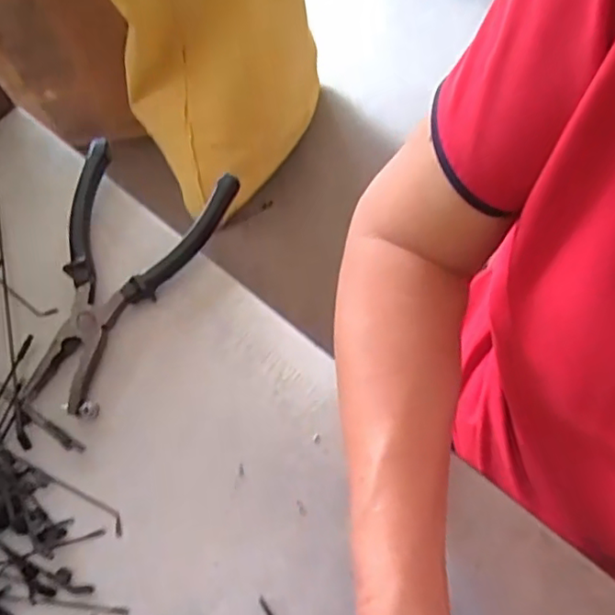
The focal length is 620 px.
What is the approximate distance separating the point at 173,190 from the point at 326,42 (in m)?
0.487

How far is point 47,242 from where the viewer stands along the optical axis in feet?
1.331

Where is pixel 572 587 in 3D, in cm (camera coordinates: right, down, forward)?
(13.5, 14.3, 31.6)

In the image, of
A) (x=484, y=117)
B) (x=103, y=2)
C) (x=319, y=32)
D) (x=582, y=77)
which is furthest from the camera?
(x=319, y=32)

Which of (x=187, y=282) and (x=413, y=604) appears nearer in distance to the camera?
(x=413, y=604)

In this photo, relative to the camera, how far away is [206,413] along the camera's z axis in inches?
14.34

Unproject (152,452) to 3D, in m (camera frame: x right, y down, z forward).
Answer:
(-0.089, 0.083, 0.354)

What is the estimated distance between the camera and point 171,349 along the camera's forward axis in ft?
1.249

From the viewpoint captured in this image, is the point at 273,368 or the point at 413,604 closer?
the point at 413,604

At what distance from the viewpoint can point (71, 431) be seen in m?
0.358

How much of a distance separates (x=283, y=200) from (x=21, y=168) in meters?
0.885

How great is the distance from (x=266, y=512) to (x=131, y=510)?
0.075 m

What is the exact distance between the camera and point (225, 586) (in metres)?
0.326

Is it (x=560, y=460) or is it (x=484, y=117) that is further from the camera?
(x=560, y=460)

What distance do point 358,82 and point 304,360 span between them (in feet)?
4.007

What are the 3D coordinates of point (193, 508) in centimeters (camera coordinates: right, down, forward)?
(-6.3, 11.2, 34.3)

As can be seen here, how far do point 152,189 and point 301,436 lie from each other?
120.7 cm

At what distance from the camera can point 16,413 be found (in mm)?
363

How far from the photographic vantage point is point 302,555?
0.329m

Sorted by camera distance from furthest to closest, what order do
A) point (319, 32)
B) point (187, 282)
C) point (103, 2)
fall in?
point (319, 32) → point (103, 2) → point (187, 282)

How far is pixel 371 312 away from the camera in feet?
1.003

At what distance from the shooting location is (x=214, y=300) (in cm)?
39.2

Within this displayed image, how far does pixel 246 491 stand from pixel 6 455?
14.0cm
